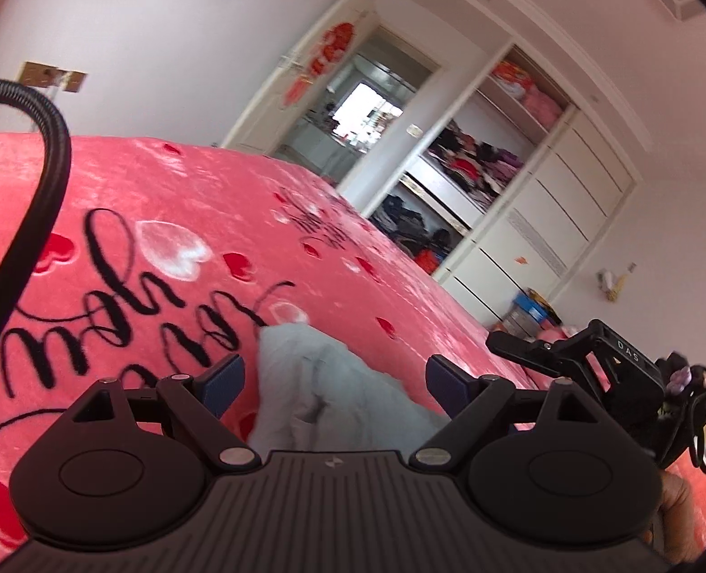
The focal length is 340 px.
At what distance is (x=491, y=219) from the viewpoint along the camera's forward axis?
8.011 feet

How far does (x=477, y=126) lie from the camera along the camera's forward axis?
8.343 ft

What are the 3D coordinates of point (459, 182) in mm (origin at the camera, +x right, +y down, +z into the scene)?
(837, -807, 2500)

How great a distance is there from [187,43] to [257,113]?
1074 millimetres

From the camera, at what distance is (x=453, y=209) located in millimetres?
2526

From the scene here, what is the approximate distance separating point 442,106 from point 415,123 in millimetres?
266

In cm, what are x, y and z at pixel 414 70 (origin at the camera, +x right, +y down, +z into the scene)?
(60.6, -207.3, 277.7)

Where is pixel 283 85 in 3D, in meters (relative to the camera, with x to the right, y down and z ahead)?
(-0.512, -1.526, 2.237)

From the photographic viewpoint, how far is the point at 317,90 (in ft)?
8.765

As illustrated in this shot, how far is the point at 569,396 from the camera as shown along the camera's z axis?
0.270ft

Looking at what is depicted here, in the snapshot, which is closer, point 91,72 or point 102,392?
point 102,392

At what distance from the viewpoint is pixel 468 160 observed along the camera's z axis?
99.18 inches

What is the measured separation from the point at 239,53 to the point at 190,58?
0.406m

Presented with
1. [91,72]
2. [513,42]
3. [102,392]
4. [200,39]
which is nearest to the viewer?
[102,392]

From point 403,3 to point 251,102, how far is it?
1.712m

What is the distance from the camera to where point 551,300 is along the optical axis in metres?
2.514

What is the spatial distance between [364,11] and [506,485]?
3.057m

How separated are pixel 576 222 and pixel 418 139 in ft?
4.811

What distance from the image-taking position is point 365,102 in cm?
311.3

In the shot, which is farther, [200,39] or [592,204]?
[592,204]

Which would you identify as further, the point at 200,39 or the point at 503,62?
the point at 503,62

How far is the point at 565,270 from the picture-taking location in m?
2.465

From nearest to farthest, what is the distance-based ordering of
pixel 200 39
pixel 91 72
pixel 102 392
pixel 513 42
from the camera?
pixel 102 392 < pixel 91 72 < pixel 200 39 < pixel 513 42
